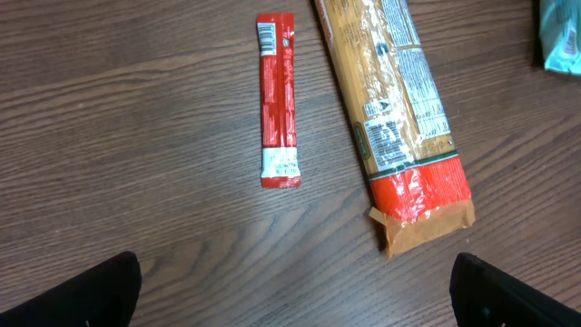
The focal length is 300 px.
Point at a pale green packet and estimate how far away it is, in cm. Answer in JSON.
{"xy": [559, 30], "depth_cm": 29.6}
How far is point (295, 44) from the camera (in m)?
0.273
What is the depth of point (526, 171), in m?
0.296
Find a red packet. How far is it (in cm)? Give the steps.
Position in the image: (281, 173)
Edges: (262, 100), (294, 100)
Size in the image = 294 − 262 = 32 px
Physical size ≈ 2.8 cm
Depth = focal length × physical size / size in the image = 300 × 2.8 / 32 = 26.2 cm
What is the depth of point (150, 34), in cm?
25.4
